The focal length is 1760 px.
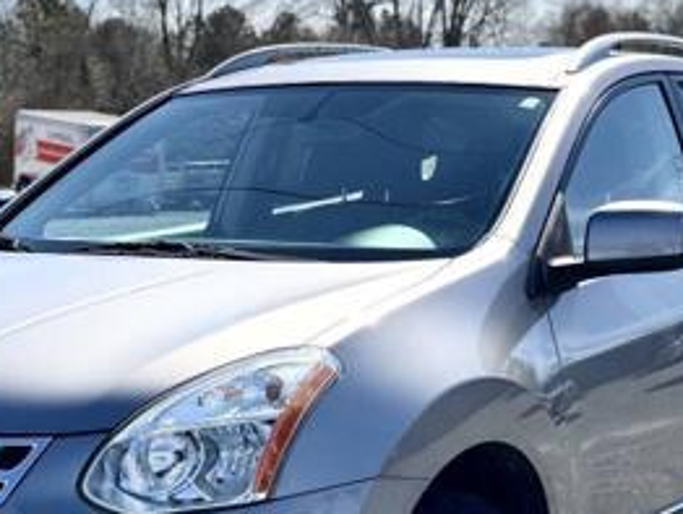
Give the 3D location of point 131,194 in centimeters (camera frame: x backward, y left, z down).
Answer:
(-488, 58, -17)

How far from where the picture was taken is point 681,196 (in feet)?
16.6

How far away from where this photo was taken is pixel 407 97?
481 centimetres

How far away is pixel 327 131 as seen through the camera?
15.7 ft

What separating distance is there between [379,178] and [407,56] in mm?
873

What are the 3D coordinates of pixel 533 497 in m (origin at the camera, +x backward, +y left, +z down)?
(-4.00, -0.44, 0.55)

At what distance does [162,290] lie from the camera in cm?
378

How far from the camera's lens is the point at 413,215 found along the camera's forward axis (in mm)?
4325

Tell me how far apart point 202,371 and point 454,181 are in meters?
1.29

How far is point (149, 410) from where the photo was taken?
324 cm

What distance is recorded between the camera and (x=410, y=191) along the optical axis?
443 centimetres

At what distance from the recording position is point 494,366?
3.80 m

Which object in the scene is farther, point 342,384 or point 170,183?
point 170,183

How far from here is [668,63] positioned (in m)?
5.30

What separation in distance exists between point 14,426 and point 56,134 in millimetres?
34159

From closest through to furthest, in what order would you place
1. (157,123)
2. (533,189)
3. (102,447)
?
(102,447)
(533,189)
(157,123)

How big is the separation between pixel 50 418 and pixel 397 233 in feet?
4.19

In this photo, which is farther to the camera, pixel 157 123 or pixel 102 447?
pixel 157 123

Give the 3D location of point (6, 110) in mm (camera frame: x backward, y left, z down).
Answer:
(-53313, 10119, -4406)

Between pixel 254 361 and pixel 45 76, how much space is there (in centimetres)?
5098

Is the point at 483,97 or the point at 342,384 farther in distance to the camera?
the point at 483,97

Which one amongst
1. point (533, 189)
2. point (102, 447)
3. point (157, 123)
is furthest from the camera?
point (157, 123)

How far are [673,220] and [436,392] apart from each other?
87 centimetres
